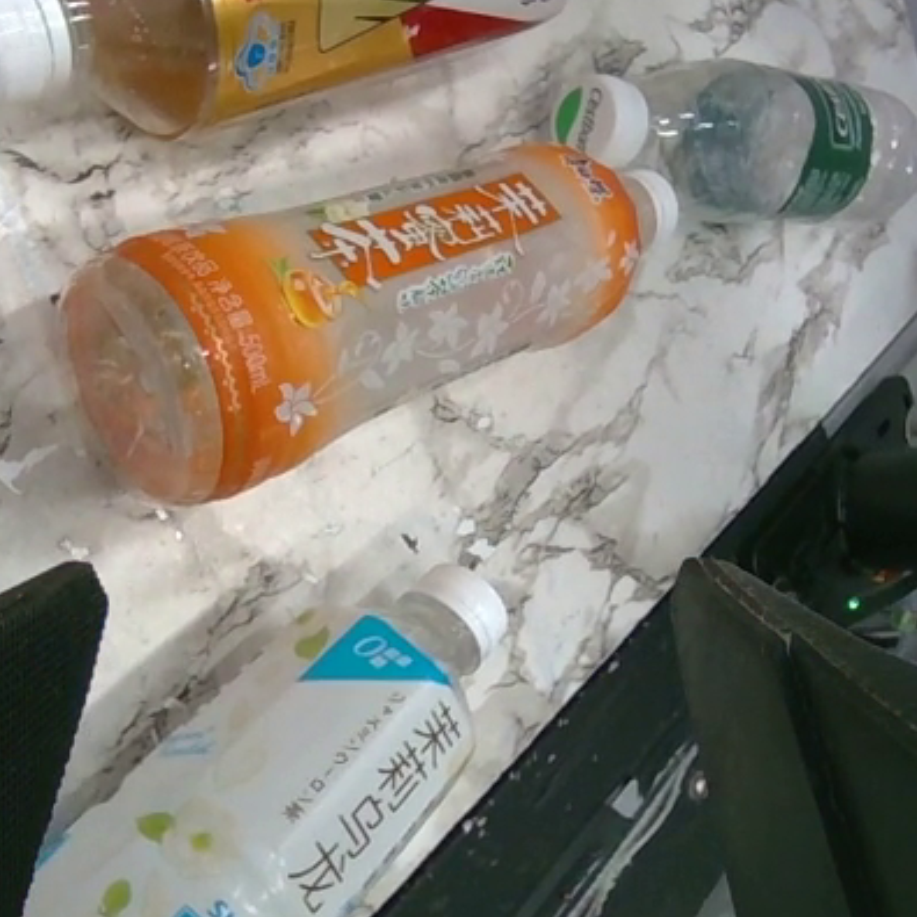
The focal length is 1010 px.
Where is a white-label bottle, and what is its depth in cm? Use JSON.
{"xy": [203, 883], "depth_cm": 21.4}
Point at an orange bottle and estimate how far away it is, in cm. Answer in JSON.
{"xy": [263, 326], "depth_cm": 22.1}
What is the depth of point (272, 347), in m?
0.222
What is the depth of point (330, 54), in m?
0.252
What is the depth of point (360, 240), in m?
0.252
